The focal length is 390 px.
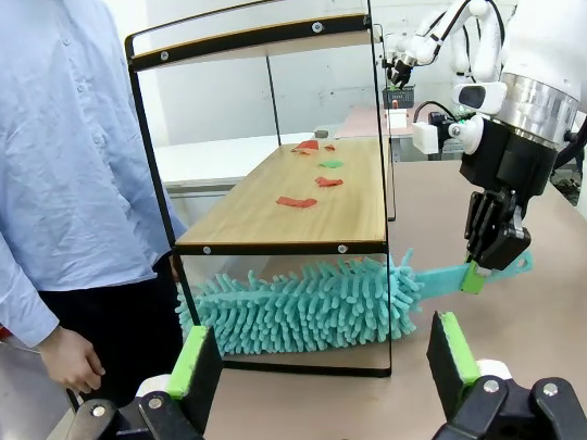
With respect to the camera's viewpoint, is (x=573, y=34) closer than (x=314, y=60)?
Yes

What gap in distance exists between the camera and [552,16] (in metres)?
0.27

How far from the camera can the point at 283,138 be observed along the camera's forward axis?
62.29 inches

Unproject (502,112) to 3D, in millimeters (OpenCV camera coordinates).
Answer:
(198, -101, 327)

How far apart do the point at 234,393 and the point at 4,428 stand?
1.72m

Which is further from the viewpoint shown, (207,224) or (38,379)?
(38,379)

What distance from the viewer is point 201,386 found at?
0.385 ft

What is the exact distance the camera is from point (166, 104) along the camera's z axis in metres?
1.89

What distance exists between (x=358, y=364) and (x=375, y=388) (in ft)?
0.13

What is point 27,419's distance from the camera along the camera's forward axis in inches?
52.40

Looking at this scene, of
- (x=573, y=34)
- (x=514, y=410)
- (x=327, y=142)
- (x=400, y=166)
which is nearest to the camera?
(x=514, y=410)

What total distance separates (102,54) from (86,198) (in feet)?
0.83

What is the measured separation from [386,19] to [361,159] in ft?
10.07

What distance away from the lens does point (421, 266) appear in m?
0.57

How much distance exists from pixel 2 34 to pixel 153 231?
44.6 centimetres

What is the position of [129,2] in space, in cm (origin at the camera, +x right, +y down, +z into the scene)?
(-83.4, -110.2, 166.9)

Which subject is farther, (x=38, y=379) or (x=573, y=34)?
(x=38, y=379)

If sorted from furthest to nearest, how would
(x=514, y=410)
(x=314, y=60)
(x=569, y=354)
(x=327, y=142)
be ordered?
(x=314, y=60)
(x=327, y=142)
(x=569, y=354)
(x=514, y=410)

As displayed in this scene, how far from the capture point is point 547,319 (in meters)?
0.41

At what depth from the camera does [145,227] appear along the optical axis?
698 mm

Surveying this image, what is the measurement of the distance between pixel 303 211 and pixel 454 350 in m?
0.30

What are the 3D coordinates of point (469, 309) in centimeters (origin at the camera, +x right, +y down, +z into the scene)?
(22.3, 11.4, 46.0)

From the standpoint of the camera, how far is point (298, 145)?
69.5 cm
